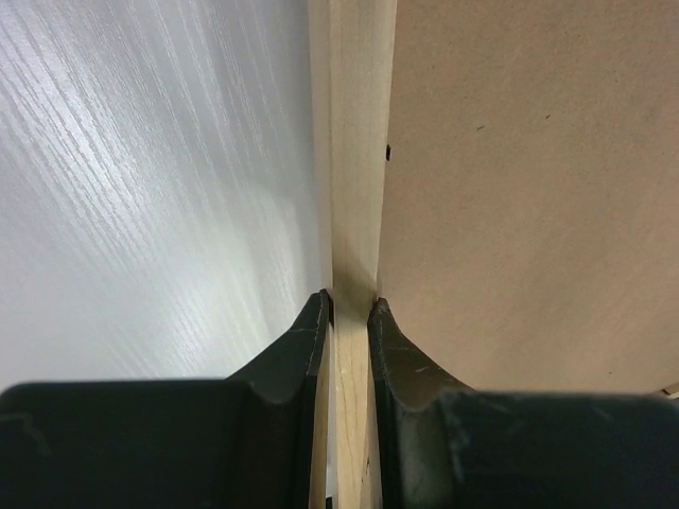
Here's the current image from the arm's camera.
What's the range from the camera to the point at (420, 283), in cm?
The camera is 21.0 centimetres from the point at (420, 283).
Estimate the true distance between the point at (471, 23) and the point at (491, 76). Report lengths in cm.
2.2 centimetres
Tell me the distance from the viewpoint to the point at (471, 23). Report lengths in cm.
Roughly 13.2 centimetres.
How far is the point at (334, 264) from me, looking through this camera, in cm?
It's about 13.0 centimetres away.
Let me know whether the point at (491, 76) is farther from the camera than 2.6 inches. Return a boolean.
true
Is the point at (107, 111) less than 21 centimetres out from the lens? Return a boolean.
true
